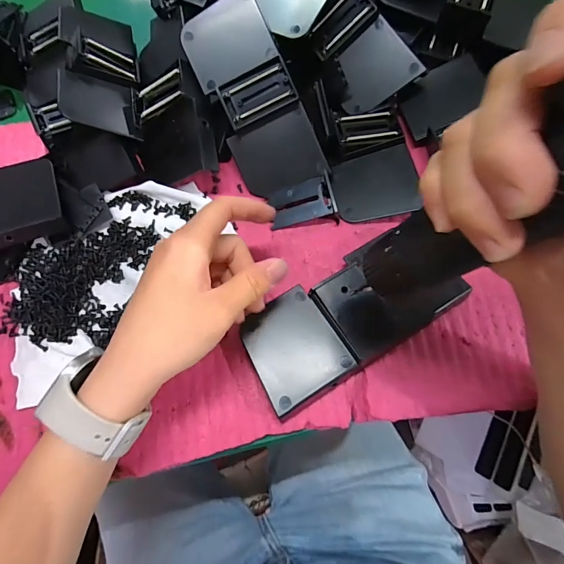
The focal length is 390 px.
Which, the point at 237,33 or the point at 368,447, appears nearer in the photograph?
the point at 237,33

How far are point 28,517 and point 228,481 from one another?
0.354m

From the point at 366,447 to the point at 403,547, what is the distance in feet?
0.310

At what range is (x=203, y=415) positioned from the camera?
0.932 ft

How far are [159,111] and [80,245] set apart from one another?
5.28 inches

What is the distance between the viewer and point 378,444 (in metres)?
0.489

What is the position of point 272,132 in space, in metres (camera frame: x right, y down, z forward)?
(-0.009, -0.129, 0.324)

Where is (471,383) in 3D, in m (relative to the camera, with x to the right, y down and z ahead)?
(0.134, 0.071, 0.297)

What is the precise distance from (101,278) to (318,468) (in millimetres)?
329

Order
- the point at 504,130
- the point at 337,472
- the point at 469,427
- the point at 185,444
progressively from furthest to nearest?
1. the point at 469,427
2. the point at 337,472
3. the point at 185,444
4. the point at 504,130

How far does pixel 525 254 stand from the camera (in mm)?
160

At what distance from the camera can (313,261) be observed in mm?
322

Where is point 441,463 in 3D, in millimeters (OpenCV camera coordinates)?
(335, 381, 897)

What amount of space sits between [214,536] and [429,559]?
0.742 feet

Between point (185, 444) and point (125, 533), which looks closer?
point (185, 444)

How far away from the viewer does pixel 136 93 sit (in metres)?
0.331

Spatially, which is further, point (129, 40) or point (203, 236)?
point (129, 40)

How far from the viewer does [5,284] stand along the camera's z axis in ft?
1.012

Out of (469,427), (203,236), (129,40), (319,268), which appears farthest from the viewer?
(469,427)

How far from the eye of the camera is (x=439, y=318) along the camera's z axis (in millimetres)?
310

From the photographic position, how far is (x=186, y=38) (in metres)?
0.306

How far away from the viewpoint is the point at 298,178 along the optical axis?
1.095 ft

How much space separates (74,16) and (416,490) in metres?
0.617
